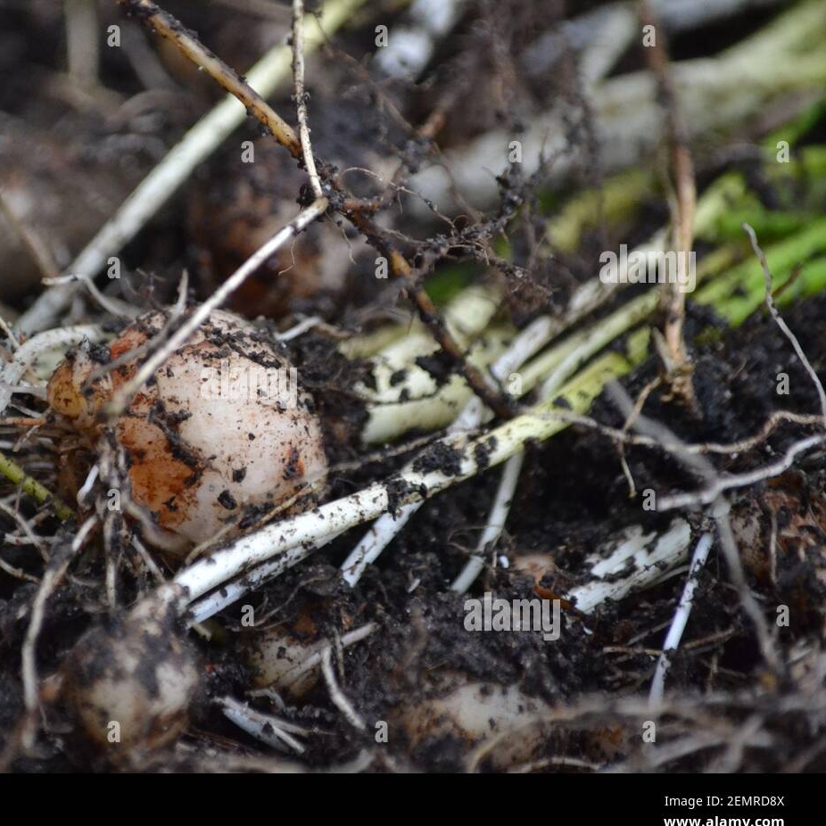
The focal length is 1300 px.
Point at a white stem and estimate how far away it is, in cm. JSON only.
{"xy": [248, 582], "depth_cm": 11.2}
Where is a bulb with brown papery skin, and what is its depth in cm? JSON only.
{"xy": [202, 425], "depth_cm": 11.0}
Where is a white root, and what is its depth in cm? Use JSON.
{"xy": [380, 496], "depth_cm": 11.5}
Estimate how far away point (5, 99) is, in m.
0.165
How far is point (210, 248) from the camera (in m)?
0.139
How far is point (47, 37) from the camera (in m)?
0.171
